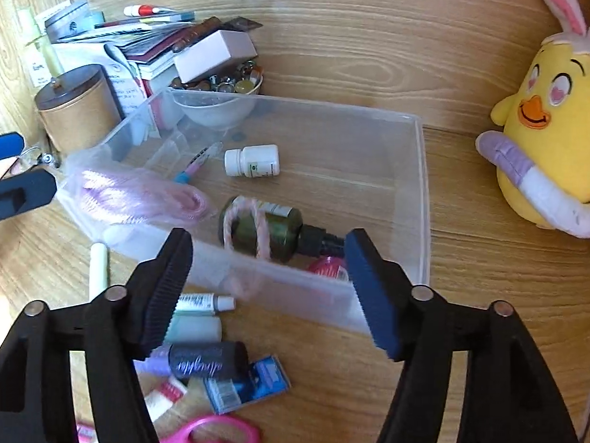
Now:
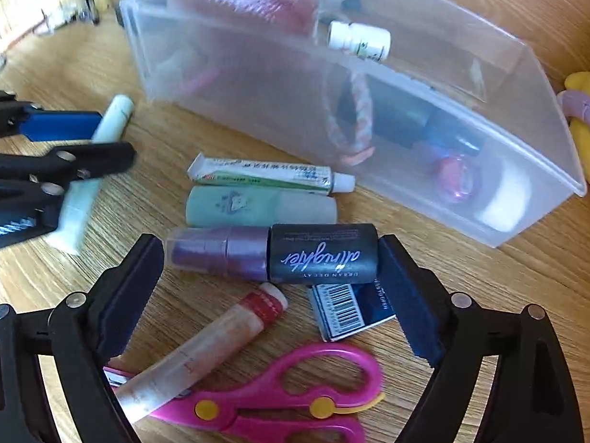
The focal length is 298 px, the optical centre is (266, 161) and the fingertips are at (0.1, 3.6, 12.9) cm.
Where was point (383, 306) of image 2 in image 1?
[262, 388]
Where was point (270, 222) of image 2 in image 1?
[171, 342]
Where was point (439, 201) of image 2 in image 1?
[317, 303]
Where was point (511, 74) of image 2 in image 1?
[404, 152]
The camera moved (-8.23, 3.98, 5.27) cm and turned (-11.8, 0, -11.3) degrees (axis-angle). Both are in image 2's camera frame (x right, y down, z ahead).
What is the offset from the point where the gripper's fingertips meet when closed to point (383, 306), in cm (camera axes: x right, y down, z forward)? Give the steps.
Match in image 1: (262, 388)
Lens distortion: too large to triangulate
Estimated depth: about 11.3 cm
Right of the camera: about 5.2 cm
Down from the camera: about 6.4 cm
Offset = (right, down, depth) - fingertips = (5.2, 6.4, 11.3) - (0.1, 3.6, 12.9) = (5.1, 2.8, -1.6) cm
If I closed now, would that point be between the fingertips? no
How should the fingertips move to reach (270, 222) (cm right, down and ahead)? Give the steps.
Match in image 1: (171, 342)
Lens distortion: too large to triangulate
Estimated depth: about 13.1 cm
Right of the camera = (x - centre x) * depth / focal length = (270 - 266) * 13.1 / 298 = 0.2 cm
Down from the camera = (y - centre y) * depth / focal length = (222 - 161) * 13.1 / 298 = 2.7 cm
Offset = (right, down, depth) - fingertips = (0.2, 2.7, 13.1) - (0.1, 3.6, 12.9) = (0.1, -0.9, 0.2) cm
If I closed now, would that point be between the fingertips? yes
